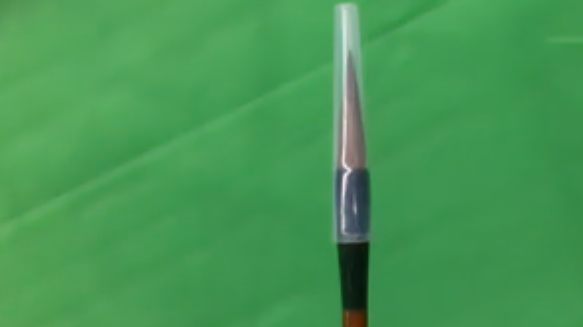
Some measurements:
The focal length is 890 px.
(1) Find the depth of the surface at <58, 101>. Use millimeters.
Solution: Close to 380 millimeters.
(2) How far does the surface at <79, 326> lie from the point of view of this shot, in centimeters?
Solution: Estimated at 41.7 centimeters.
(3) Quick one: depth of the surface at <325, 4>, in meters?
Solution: 0.355 meters from the camera.
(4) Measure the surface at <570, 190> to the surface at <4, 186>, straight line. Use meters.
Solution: Just about 0.242 meters.
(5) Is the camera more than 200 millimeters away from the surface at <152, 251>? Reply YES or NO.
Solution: YES
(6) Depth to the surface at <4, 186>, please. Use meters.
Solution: Depth: 0.395 meters.
